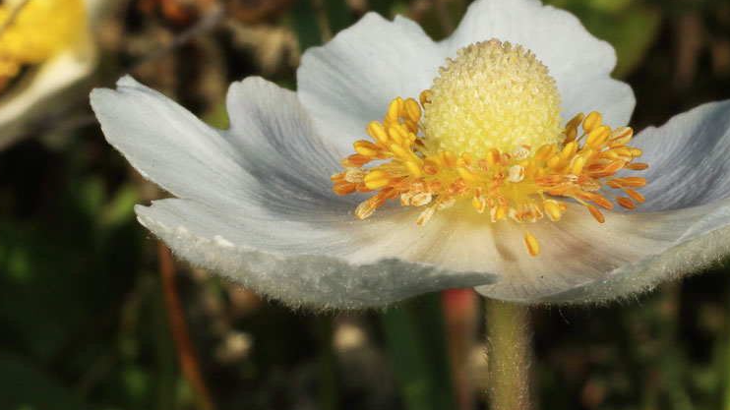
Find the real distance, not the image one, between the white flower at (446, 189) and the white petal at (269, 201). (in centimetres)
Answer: 1.3 centimeters.
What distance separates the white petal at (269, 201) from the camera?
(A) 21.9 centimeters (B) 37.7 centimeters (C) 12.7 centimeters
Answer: (C)
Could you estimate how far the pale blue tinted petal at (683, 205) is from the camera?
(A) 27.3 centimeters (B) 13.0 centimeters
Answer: (B)
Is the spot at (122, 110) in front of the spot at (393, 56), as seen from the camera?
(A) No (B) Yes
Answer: (B)
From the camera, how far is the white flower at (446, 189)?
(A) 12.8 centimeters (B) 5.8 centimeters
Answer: (A)
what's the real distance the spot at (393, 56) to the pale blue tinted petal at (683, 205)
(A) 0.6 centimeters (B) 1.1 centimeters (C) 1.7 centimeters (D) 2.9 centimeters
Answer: (D)
